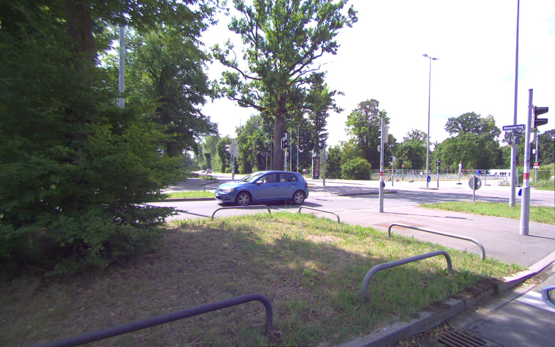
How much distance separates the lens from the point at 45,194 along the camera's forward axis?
3.56m

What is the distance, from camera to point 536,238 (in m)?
6.52

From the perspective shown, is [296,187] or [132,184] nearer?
[132,184]

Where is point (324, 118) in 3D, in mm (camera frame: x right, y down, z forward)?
(10666, -12833, 67080)

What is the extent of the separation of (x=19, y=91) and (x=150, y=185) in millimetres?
2020

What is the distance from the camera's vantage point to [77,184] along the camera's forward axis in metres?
3.46

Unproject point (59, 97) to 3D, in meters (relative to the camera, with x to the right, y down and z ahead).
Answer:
(-2.86, -0.97, 3.71)

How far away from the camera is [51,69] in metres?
3.35

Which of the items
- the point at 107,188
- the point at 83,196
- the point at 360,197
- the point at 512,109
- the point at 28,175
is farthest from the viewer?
the point at 360,197

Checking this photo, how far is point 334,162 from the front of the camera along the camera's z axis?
59.1m

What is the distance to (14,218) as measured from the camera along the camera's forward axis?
125 inches

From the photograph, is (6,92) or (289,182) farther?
(289,182)

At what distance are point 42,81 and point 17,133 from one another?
952mm

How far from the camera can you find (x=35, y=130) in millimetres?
3809

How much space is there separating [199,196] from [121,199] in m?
9.26

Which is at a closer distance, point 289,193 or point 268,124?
point 289,193

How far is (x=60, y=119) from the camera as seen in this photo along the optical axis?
12.9 feet

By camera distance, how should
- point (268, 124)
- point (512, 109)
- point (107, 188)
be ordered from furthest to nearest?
1. point (268, 124)
2. point (512, 109)
3. point (107, 188)

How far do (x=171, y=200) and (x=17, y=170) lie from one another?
29.6 feet

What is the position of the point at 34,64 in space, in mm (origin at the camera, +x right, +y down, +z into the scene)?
(-2867, -1250, 3324)

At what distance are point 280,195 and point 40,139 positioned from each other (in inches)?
366

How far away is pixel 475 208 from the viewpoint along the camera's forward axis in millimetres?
10879

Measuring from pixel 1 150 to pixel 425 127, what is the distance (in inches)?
1192
